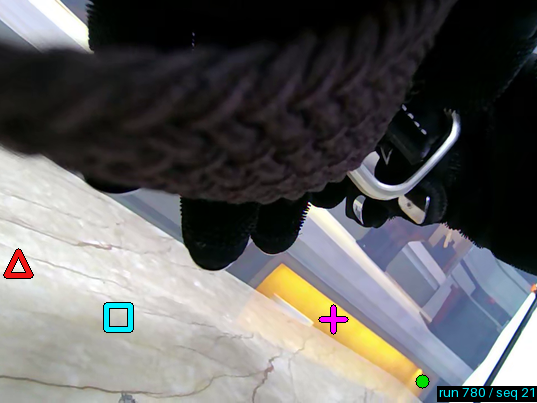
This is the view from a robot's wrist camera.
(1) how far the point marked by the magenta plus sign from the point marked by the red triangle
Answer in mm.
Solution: 553
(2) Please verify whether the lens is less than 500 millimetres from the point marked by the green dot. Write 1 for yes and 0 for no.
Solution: 0
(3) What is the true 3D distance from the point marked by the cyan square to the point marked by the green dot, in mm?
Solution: 884
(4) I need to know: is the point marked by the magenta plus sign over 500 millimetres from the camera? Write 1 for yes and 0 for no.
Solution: 1
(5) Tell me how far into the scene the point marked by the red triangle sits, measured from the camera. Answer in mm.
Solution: 184
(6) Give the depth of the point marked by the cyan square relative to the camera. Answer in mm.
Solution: 204
